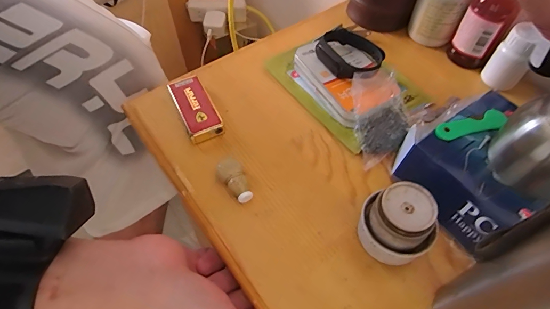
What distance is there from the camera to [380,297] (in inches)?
9.87

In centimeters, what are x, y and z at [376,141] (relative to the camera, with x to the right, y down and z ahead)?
(8.9, -1.1, 30.6)

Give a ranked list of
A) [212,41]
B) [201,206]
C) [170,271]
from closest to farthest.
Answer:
[170,271] < [201,206] < [212,41]

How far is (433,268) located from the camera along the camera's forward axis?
0.866 feet

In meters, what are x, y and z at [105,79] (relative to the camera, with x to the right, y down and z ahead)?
(-0.178, -0.079, 0.370)

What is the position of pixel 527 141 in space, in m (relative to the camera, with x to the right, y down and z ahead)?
(0.168, -0.008, 0.234)

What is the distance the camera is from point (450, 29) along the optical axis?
1.257 ft

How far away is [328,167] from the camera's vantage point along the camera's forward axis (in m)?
0.314

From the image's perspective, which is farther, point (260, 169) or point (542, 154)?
point (260, 169)

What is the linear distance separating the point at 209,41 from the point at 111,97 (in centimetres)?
37.7

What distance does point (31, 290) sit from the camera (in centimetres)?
19.0

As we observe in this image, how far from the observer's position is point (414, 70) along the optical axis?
1.268 feet

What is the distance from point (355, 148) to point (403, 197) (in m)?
0.087

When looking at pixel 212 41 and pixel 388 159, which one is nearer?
pixel 388 159

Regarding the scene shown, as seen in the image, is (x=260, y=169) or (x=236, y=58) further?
(x=236, y=58)

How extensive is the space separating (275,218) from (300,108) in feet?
0.395

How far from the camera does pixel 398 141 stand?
312 mm

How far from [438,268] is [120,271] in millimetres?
224

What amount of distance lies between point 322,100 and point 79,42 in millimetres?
256

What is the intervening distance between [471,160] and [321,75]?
15.3 cm

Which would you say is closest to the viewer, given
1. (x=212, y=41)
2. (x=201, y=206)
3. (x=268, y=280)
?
(x=268, y=280)

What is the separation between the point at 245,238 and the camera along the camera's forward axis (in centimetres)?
27.6

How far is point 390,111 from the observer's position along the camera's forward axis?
0.322 metres
